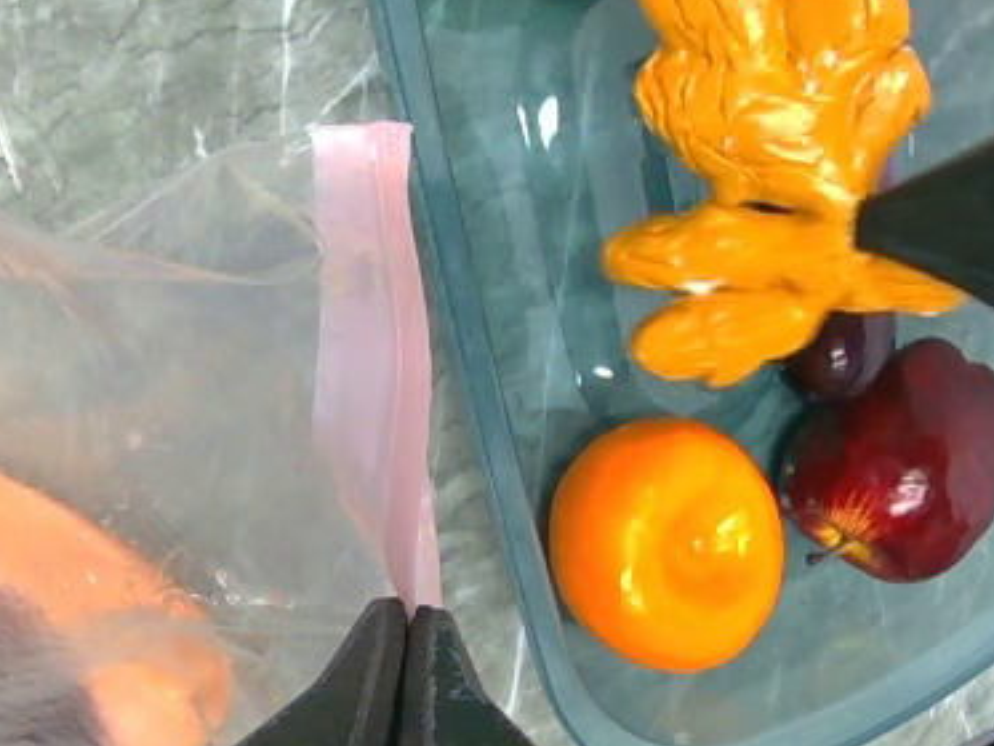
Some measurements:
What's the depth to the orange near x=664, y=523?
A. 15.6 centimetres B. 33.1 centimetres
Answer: B
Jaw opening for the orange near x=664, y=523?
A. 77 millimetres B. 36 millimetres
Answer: A
